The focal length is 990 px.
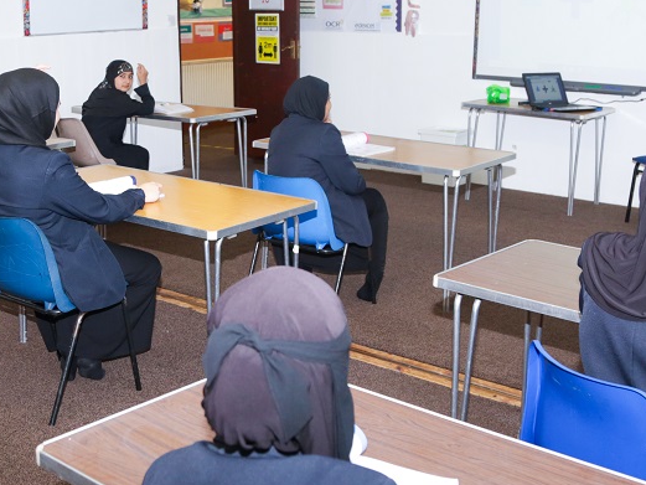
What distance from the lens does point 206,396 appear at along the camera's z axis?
1244 millimetres

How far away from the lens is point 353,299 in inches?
198

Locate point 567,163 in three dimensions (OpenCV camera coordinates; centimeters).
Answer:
(180, -59, 745)

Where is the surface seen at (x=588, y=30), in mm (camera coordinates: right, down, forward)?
(1886, -1512, 7207)

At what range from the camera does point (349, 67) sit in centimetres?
848

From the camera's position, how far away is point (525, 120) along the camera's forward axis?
7.57 m

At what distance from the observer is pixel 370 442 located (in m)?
1.89

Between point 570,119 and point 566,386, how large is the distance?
199 inches

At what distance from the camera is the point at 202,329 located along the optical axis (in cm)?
460

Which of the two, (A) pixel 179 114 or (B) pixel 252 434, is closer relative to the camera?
(B) pixel 252 434

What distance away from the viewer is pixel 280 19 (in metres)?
8.59

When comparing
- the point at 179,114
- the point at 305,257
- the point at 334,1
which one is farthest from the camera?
the point at 334,1

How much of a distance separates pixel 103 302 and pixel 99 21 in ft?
14.6

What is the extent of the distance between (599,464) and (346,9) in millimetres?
6842

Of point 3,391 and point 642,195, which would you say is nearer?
point 642,195

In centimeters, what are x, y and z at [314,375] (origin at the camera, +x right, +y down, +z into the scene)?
(-1, 17, 126)

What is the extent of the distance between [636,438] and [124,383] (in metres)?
2.50

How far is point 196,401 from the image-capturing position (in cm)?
209

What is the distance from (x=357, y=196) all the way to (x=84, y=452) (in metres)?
3.01

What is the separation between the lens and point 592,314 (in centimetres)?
225

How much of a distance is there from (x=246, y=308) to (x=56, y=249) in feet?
7.61

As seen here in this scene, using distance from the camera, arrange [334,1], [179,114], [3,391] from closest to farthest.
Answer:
[3,391] < [179,114] < [334,1]

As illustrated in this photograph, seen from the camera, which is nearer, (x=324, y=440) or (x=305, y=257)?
(x=324, y=440)
